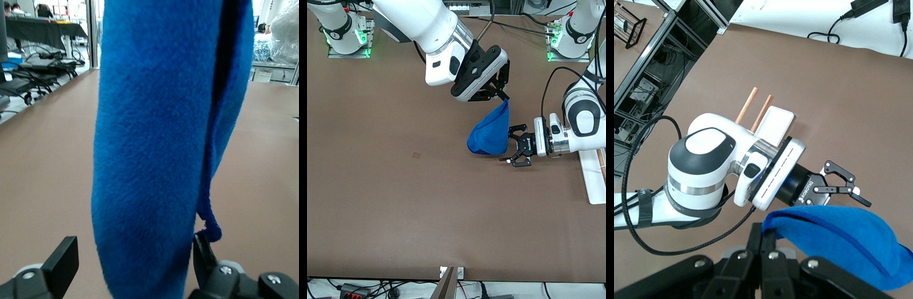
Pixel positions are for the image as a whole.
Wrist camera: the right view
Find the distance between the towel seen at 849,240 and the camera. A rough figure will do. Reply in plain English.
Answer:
17 centimetres, roughly.
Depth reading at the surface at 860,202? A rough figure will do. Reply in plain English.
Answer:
Around 42 centimetres.
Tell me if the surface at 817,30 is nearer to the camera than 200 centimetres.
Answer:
yep
